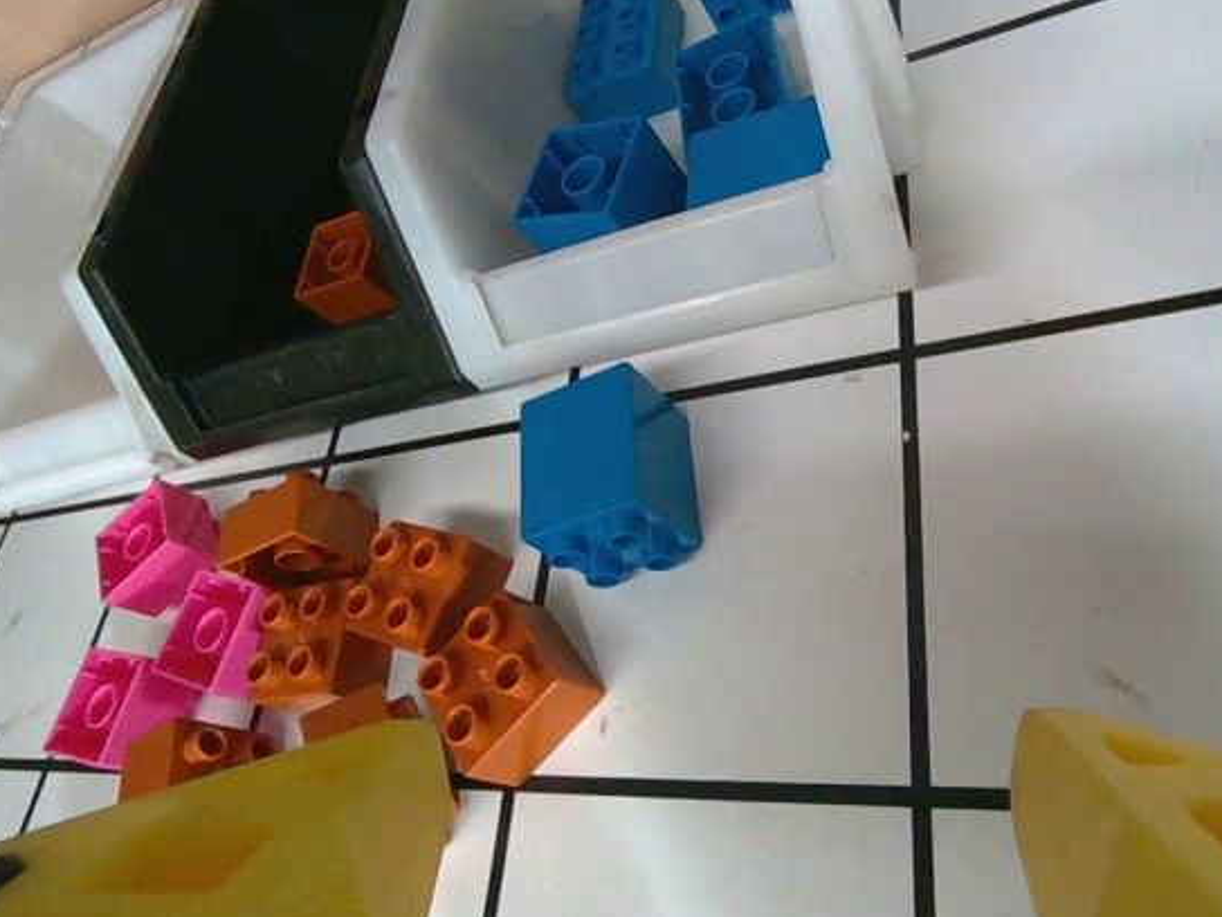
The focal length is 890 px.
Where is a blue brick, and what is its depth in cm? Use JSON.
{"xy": [609, 473], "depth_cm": 20.0}
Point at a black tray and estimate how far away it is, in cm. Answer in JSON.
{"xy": [234, 180], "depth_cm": 31.3}
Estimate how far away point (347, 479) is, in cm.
29.2
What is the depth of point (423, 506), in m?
0.27
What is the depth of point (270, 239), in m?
0.32
